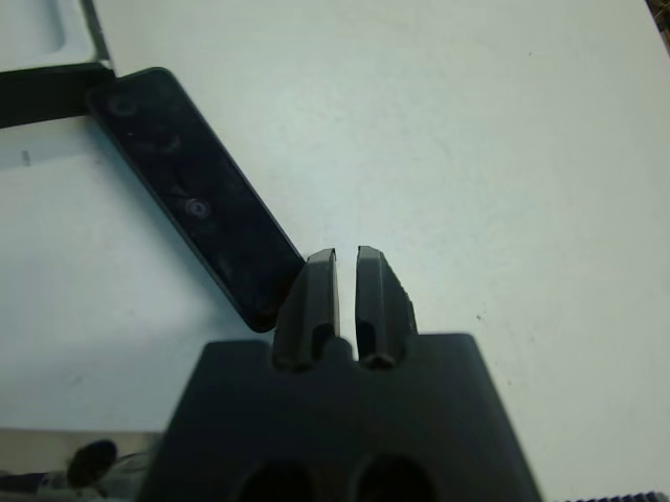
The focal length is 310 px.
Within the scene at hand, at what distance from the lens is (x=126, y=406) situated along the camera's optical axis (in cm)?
9.5

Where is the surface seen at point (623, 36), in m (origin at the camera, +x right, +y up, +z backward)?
(0.270, 0.226, -0.287)

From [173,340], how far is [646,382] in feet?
0.99

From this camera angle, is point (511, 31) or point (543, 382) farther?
point (511, 31)

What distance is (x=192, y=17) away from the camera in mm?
122

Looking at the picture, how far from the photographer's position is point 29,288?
0.09 meters

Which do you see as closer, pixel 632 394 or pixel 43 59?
pixel 43 59

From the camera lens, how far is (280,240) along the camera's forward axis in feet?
0.36

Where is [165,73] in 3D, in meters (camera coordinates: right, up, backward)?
(-0.061, 0.066, -0.104)

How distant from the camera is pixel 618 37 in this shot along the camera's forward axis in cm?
28.1

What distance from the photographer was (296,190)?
0.425 feet

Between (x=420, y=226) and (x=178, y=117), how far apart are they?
110mm

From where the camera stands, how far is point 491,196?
0.18 metres

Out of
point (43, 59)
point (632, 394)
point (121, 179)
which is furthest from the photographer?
point (632, 394)

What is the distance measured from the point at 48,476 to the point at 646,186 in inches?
15.63

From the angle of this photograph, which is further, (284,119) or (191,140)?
(284,119)

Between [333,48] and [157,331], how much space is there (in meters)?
0.14

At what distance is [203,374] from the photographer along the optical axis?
5.6cm

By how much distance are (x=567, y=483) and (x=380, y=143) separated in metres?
0.21

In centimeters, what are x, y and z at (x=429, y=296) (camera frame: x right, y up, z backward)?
(4.1, -1.4, -15.1)

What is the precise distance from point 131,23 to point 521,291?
0.22 meters

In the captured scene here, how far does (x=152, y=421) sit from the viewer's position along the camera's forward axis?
9.8 centimetres

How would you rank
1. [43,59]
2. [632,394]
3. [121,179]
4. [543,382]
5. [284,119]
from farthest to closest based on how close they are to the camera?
[632,394] > [543,382] > [284,119] > [121,179] > [43,59]
